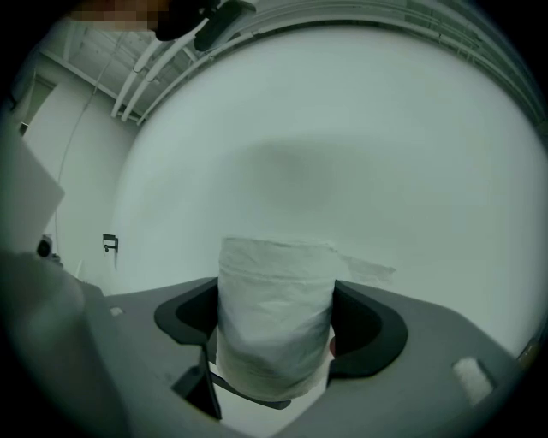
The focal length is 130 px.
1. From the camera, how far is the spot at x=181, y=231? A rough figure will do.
The spot at x=181, y=231 sits about 0.24m away.
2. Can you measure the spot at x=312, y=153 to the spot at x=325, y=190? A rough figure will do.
Straight line: 0.06m.
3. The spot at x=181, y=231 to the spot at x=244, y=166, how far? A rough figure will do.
That's roughly 0.19m.
